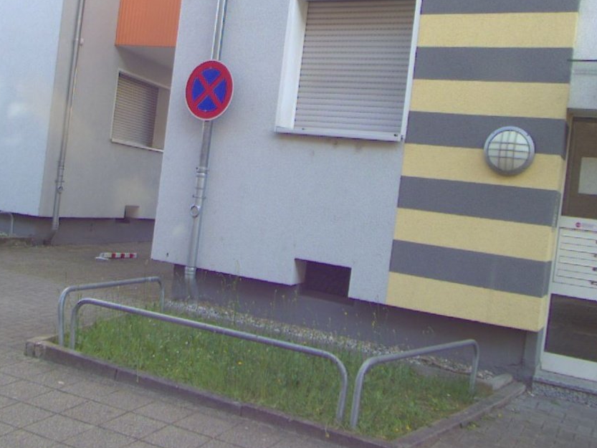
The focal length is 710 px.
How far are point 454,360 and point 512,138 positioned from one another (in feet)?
6.10

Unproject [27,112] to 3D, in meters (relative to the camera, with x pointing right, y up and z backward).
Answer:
(-4.59, 1.82, -11.52)

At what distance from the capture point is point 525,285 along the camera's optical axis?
19.7 feet

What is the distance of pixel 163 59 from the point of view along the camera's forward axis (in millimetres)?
13748

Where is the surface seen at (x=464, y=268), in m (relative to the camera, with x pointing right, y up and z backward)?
(1.39, -0.36, -6.21)

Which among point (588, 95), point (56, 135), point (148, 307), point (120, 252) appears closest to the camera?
point (588, 95)

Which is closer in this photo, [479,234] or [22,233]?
[479,234]

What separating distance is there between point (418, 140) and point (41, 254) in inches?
275

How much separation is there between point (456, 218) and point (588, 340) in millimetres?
1438

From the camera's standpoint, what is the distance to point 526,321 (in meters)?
6.03

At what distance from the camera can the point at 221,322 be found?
672cm

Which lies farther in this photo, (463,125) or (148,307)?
(148,307)

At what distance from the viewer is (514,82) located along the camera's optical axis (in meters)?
6.08

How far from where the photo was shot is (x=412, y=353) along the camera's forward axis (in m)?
6.56

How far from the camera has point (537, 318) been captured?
5987 mm

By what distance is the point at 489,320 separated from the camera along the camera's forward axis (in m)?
6.15

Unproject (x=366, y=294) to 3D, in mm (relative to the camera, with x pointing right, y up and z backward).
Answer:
(597, -612, -6546)

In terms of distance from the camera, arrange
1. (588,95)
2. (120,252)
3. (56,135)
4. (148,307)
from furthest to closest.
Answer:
(120,252) > (56,135) > (148,307) > (588,95)

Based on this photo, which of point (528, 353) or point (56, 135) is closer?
point (528, 353)

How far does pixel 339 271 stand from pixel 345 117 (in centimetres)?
145

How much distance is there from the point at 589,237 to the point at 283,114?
2894 mm

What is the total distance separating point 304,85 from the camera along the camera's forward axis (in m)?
7.16

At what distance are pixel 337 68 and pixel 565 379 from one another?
11.0ft
